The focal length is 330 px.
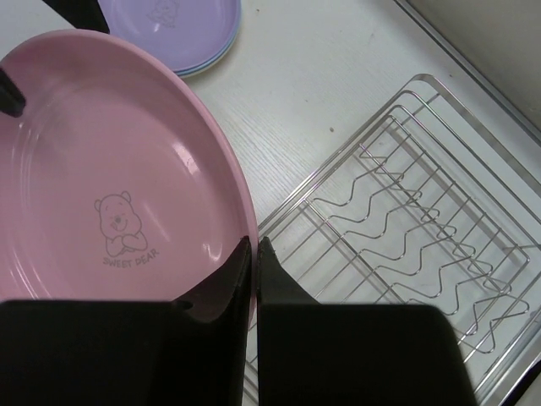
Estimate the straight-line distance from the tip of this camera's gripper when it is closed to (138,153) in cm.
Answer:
8.5

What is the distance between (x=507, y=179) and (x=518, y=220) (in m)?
0.060

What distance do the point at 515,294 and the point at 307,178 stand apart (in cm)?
33.5

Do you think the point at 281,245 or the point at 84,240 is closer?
the point at 84,240

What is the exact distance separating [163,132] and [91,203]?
0.222 ft

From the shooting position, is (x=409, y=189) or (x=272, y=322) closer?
(x=272, y=322)

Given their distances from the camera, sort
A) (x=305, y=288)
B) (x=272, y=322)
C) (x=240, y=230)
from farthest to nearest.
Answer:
1. (x=305, y=288)
2. (x=240, y=230)
3. (x=272, y=322)

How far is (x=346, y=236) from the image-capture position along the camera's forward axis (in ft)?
1.486

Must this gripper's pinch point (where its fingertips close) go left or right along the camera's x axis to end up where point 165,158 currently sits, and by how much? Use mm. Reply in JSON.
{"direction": "left", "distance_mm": 49}

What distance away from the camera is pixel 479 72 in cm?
50.1

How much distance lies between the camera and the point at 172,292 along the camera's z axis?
7.30 inches

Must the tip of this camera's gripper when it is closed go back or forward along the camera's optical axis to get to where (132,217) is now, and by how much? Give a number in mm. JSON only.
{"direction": "forward", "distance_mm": 39}

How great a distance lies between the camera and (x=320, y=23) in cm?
48.4

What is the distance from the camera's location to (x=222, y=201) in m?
0.165

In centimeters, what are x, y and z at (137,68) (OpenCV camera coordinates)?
(-6.2, -6.5, 15.4)

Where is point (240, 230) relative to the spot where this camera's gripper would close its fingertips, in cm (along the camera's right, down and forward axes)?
(-0.8, -0.6, 0.8)

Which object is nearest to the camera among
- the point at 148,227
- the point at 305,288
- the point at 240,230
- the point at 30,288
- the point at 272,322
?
the point at 272,322

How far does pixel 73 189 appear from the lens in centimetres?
19.9

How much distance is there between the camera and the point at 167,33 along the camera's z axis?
44.9 cm

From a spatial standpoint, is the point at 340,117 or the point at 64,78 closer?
the point at 64,78

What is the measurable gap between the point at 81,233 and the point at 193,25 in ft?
1.205

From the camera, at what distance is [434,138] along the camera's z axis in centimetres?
47.4

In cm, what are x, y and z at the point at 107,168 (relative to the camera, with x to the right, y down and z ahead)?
(-9.3, -2.2, 18.7)

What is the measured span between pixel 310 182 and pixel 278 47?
201 mm

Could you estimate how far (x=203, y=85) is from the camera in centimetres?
46.1

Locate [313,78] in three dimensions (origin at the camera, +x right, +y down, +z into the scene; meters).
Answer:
(0.061, -0.187, 0.474)

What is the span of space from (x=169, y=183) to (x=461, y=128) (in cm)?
46.5
